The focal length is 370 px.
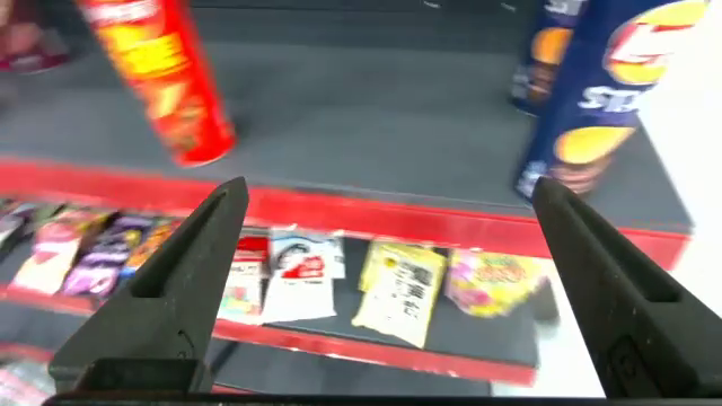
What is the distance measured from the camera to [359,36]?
52.9cm

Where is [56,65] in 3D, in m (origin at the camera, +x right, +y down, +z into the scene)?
(-0.453, -0.205, 0.549)

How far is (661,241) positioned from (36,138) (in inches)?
25.41

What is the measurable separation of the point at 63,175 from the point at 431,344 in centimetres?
58.5

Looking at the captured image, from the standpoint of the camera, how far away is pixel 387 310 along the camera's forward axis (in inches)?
26.63

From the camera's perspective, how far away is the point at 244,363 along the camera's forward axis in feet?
3.367

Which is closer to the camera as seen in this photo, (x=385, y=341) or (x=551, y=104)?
(x=551, y=104)

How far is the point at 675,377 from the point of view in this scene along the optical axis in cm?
6.6

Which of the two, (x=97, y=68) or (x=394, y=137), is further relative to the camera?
(x=97, y=68)

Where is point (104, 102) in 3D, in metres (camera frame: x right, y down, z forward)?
(-0.329, -0.130, 0.473)

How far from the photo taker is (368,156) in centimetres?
37.6

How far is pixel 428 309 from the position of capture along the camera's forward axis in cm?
68.0

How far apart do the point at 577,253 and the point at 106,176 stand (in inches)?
16.57

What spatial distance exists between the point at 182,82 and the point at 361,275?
1.706 feet

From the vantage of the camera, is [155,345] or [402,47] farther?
[402,47]

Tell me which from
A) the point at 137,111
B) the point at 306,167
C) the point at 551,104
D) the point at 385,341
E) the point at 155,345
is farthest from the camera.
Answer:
the point at 385,341

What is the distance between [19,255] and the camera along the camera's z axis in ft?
2.716

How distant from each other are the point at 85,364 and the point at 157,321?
0.013 meters

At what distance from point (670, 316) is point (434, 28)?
50.3 centimetres

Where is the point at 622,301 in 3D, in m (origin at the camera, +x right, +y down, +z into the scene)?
(0.057, 0.022, 0.082)

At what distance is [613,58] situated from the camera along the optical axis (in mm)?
210

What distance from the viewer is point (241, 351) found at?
1040 millimetres

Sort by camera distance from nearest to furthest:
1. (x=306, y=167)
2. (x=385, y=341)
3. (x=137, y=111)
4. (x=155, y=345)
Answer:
1. (x=155, y=345)
2. (x=306, y=167)
3. (x=137, y=111)
4. (x=385, y=341)
